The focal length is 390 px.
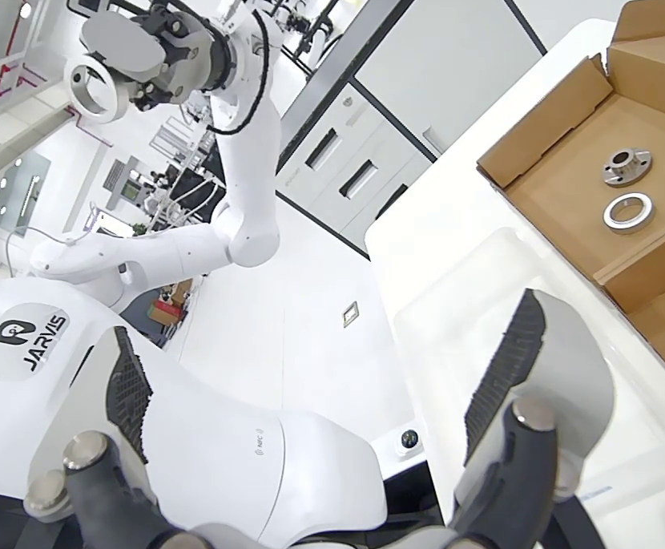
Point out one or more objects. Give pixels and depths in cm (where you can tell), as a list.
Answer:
- hub [627,164]: 47.6 cm
- ring [627,211]

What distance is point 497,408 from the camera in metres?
0.08

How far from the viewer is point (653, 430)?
32.7 centimetres

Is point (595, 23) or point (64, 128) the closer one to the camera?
point (595, 23)

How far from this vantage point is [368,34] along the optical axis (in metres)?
0.90

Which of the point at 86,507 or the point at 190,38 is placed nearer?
the point at 86,507

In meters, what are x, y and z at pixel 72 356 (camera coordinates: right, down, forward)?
(-0.260, 0.081, 0.366)

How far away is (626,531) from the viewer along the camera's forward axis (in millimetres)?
302

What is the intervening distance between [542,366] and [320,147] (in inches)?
38.63

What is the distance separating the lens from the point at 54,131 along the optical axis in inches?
210.17

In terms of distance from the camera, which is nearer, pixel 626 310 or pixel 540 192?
pixel 626 310

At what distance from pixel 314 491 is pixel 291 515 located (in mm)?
40

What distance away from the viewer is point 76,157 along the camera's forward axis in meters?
5.57

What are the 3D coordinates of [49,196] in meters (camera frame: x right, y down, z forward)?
(-4.217, -1.141, 5.604)

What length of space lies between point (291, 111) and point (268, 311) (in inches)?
100.13

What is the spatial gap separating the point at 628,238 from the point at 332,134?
2.329 feet

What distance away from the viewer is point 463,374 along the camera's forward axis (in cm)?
52.3

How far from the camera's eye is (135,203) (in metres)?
5.80
